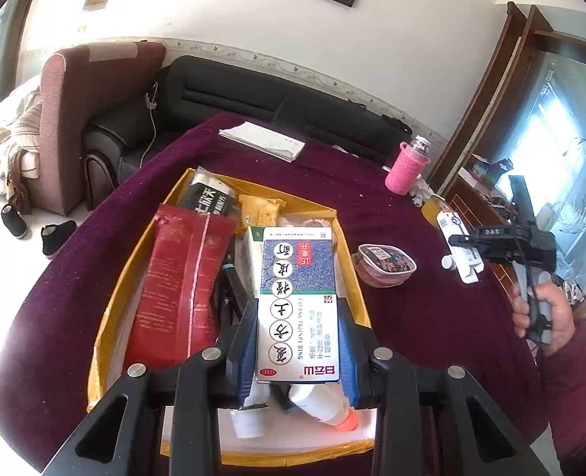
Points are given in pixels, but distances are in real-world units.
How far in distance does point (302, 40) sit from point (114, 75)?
119.5cm

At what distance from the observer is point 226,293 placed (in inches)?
8.63

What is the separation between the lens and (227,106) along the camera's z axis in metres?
1.34

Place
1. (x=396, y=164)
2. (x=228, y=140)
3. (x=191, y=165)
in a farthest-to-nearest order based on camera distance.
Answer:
(x=396, y=164) > (x=228, y=140) > (x=191, y=165)

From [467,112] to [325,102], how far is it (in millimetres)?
1056

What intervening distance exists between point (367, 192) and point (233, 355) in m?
0.58

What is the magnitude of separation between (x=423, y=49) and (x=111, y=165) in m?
2.14

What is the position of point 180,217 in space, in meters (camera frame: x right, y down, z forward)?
(-0.108, -0.020, 0.225)

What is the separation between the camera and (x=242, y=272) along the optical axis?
24.0 cm

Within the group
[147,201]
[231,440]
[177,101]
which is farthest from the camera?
[177,101]

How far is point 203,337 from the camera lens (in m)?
0.17

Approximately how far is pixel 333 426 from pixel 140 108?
1583mm

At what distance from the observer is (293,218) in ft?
1.18

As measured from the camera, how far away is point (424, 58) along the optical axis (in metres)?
1.32

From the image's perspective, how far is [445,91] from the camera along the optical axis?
1461 mm

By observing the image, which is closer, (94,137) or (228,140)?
(228,140)

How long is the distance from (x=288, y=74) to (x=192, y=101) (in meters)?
0.67

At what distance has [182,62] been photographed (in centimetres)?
121.0

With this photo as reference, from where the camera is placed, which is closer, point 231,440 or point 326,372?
point 326,372

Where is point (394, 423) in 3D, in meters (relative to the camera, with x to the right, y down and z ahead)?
(0.025, 0.045, 0.045)

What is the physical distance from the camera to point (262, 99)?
1.36 m

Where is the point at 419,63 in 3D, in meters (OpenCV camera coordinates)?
(0.930, -1.299, 1.354)

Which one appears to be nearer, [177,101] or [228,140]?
[228,140]
